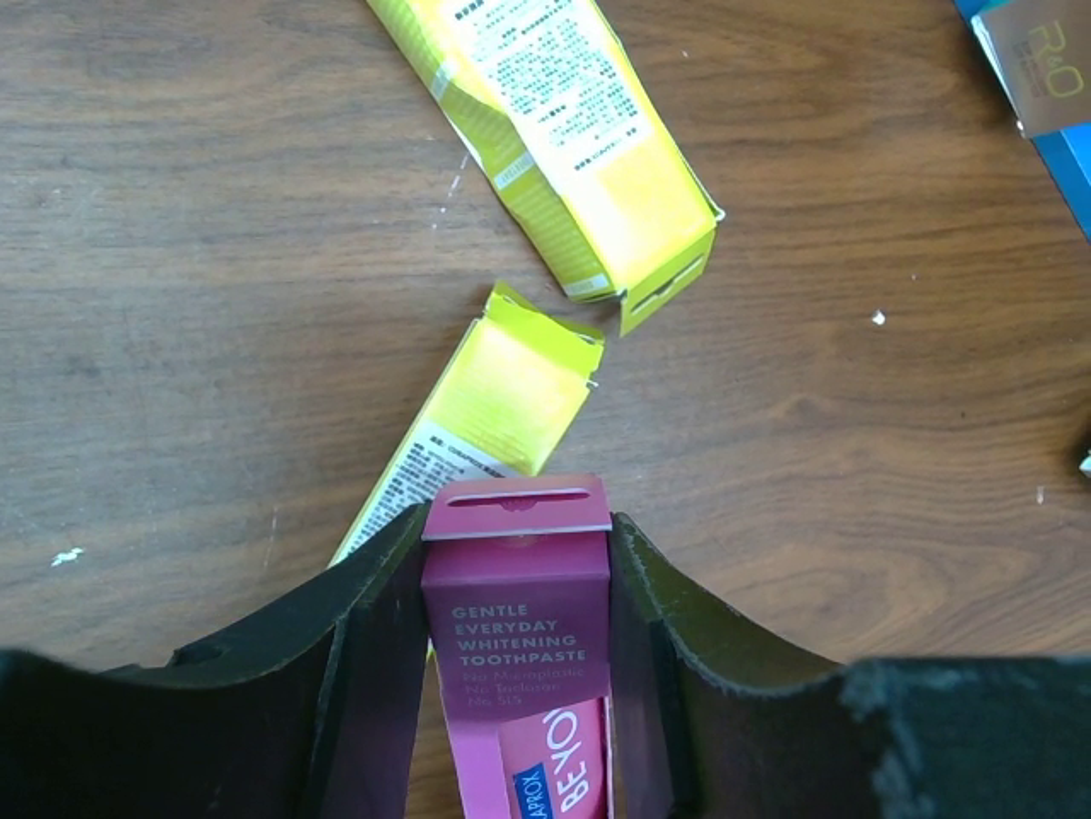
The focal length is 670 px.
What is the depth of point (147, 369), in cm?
18.4
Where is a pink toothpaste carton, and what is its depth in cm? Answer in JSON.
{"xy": [517, 570], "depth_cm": 12.4}
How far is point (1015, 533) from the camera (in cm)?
28.4
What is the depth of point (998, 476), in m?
0.276
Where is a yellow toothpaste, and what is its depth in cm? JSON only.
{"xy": [532, 77], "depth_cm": 16.7}
